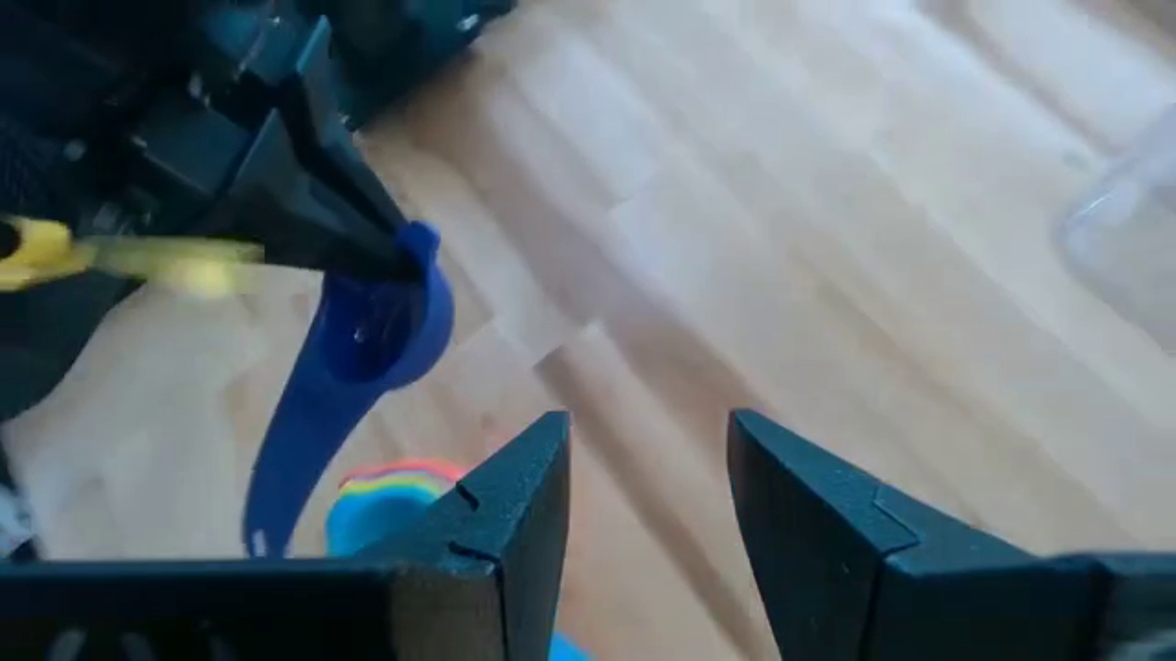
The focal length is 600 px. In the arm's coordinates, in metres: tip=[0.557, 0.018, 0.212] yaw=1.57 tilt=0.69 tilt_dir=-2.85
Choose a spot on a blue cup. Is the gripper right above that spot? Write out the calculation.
Blue cup: at (375, 340)
Where the gripper would land: (713, 487)
Error right in the image ~ -0.099 m
Error up in the image ~ 0.041 m
Image right, in the arm's axes = (cos(yaw), sin(yaw)) = (cos(1.57), sin(1.57)) = (0.001, 1.000)
Image up, in the arm's axes = (-sin(yaw), cos(yaw)) = (-1.000, 0.001)
Move = error right * image right + error up * image up = -0.099 * (0.001, 1.000) + 0.041 * (-1.000, 0.001) = (-0.041, -0.099) m
Goal = tip + move = (0.557, 0.018) + (-0.041, -0.099) = (0.516, -0.081) m
Distance to move = sqrt((-0.041)**2 + (-0.099)**2) = 0.107 m
Lined up (within 0.02 m)? 0.107 >= 0.02, so no
